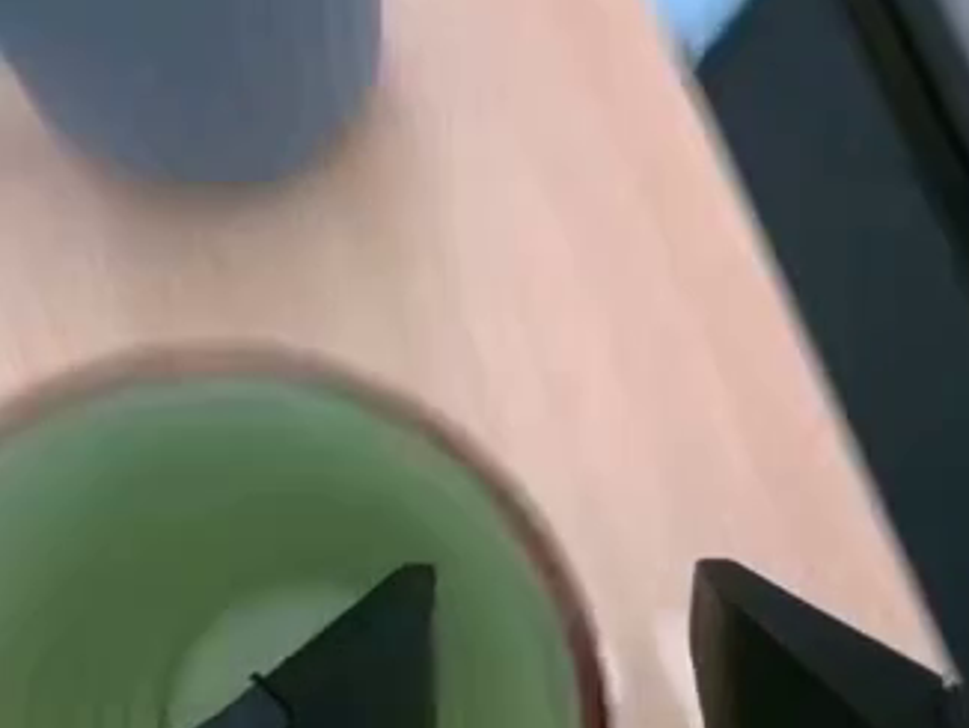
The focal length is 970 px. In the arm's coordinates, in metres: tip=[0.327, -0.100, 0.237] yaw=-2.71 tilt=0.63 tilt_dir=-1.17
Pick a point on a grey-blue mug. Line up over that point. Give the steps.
Grey-blue mug: at (173, 10)
Where the gripper would land: (484, 667)
Error right in the image ≈ -0.062 m
Error up in the image ≈ 0.105 m
Image right, in the arm's axes = (cos(yaw), sin(yaw)) = (cos(-2.71), sin(-2.71)) = (-0.908, -0.418)
Image up, in the arm's axes = (-sin(yaw), cos(yaw)) = (0.418, -0.908)
Move = error right × image right + error up × image up = -0.062 × (-0.908, -0.418) + 0.105 × (0.418, -0.908) = (0.100, -0.069) m
New position = tip + move = (0.327, -0.100) + (0.100, -0.069) = (0.427, -0.169) m
Length of the move = √(0.100² + (-0.069)²) = 0.121 m
Lined up before moving (within 0.02 m)? 0.121 ≥ 0.02, so no
